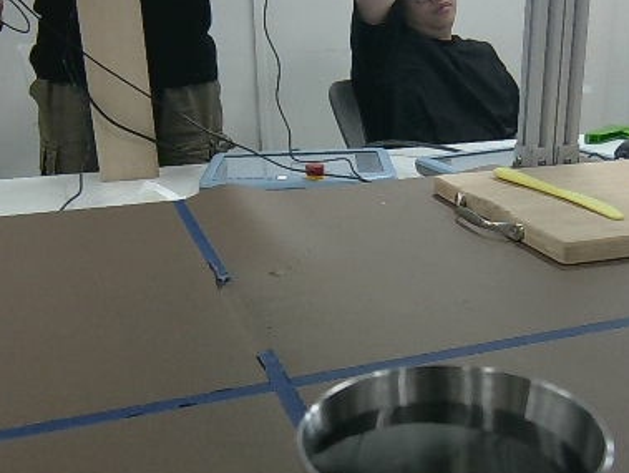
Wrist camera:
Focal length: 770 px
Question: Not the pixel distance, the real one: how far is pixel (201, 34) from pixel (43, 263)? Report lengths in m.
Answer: 1.18

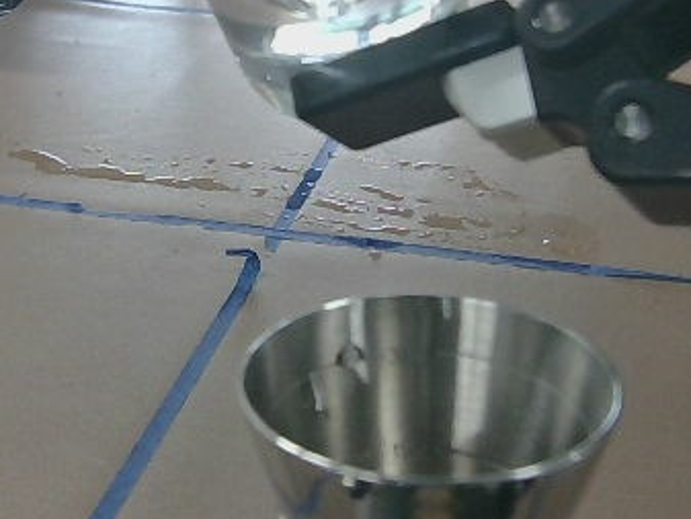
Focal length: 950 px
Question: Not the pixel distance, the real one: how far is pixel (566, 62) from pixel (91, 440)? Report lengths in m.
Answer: 0.35

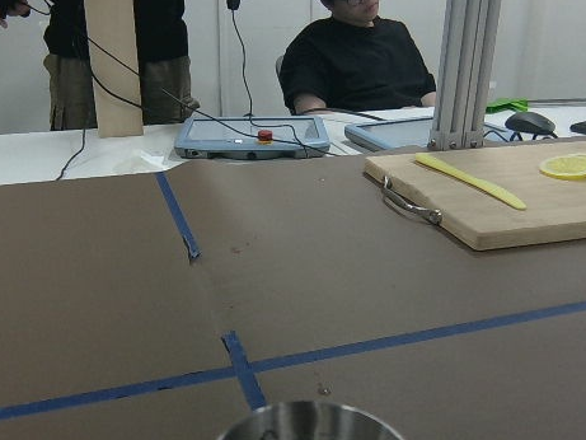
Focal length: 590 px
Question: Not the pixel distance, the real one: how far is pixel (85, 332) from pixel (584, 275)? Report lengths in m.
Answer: 0.38

